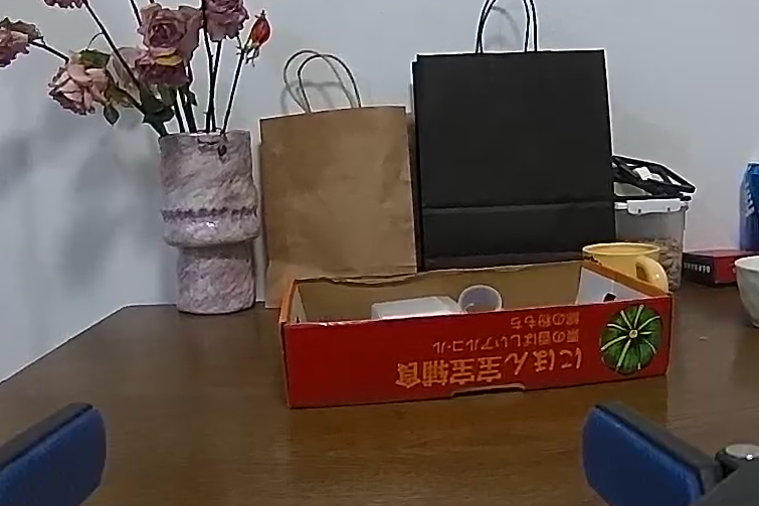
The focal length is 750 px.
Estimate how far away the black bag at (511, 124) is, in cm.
98.1
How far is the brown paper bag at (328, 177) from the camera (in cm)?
104.0
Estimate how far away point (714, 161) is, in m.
1.028
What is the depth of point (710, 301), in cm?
86.0
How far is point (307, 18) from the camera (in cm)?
104.6
